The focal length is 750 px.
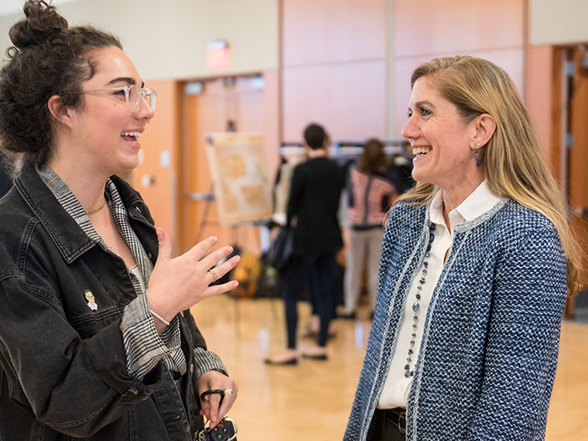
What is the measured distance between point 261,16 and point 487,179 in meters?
8.85

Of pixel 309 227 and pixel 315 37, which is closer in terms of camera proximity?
pixel 309 227

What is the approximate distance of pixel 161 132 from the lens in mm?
11555

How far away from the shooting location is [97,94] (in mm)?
1534

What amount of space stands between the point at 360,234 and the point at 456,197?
537cm

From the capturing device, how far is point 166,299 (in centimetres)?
136

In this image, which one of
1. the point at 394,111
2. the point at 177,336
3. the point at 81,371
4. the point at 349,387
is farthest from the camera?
the point at 394,111

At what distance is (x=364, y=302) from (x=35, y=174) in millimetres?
7093

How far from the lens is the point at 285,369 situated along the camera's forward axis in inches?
220

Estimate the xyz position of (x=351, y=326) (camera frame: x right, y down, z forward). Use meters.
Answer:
(0.55, 1.02, 7.19)

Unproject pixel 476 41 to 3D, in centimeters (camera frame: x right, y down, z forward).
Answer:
(191, -187, 782)

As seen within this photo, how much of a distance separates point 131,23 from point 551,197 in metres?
11.0

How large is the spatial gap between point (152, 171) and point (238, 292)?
4047mm

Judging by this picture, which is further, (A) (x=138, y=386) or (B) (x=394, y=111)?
(B) (x=394, y=111)

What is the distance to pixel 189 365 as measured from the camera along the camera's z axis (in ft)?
5.46

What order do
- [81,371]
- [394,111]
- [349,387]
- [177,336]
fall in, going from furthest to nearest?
[394,111] > [349,387] > [177,336] > [81,371]

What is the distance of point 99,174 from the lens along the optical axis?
1597 mm

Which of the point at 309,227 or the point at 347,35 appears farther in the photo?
the point at 347,35

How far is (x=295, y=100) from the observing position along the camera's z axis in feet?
32.0

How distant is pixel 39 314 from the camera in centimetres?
130

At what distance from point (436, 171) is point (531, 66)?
6175mm

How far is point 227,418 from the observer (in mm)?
1816

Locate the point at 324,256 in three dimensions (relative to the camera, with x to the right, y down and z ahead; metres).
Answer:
(0.24, 0.28, 5.91)
